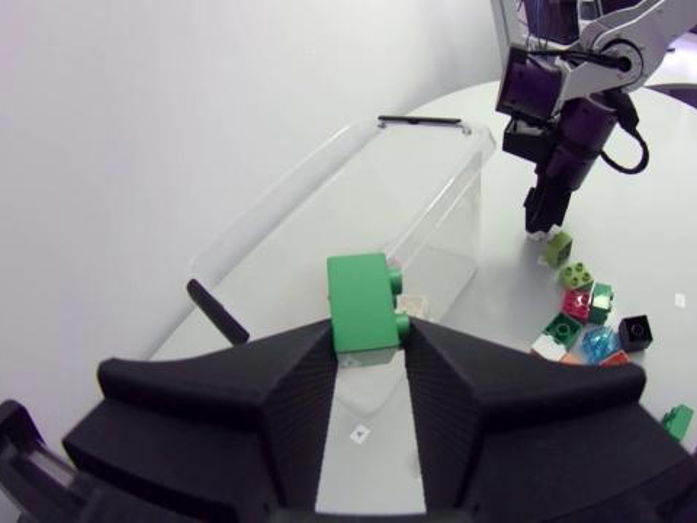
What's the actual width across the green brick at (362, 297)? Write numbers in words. two centimetres
